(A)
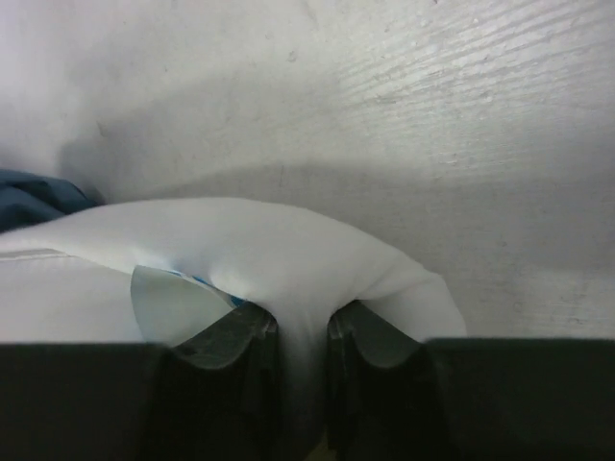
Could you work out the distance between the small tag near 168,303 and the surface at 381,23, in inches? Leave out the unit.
5.7
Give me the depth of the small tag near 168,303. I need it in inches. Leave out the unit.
6.6
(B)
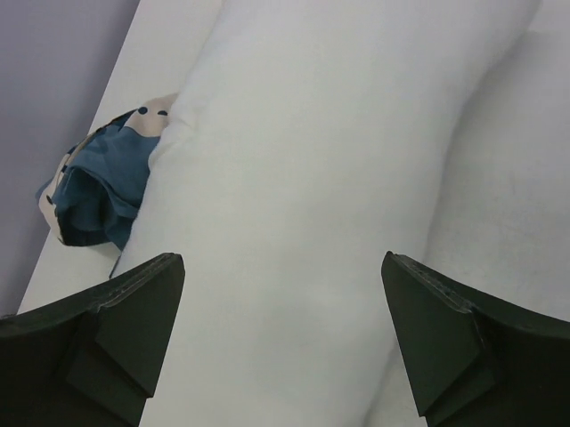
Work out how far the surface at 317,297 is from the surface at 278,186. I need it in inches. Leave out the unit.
4.0
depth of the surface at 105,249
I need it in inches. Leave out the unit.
23.0
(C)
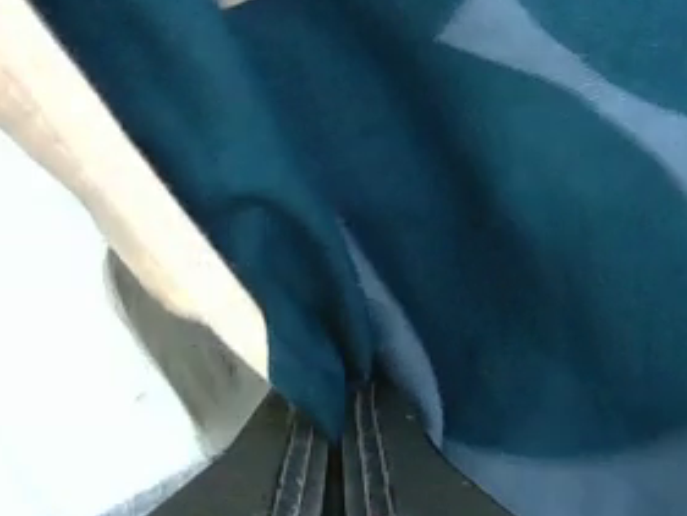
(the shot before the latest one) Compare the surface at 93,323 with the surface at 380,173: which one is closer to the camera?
surface at 93,323
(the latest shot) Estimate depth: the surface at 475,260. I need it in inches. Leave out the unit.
5.9
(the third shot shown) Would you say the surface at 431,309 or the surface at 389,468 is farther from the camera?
surface at 431,309
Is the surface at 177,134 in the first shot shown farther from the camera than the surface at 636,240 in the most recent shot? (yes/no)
Yes.
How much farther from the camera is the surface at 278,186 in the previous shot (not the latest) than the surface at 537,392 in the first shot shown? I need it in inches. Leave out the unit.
10.9
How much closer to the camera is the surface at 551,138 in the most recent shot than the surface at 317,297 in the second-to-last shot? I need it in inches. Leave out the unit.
6.2
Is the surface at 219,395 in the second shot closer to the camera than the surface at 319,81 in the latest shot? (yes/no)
No.
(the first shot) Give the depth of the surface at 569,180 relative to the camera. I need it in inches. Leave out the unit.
4.9
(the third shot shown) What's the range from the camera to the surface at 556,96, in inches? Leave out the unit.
5.8
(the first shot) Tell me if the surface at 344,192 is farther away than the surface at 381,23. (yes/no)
Yes.
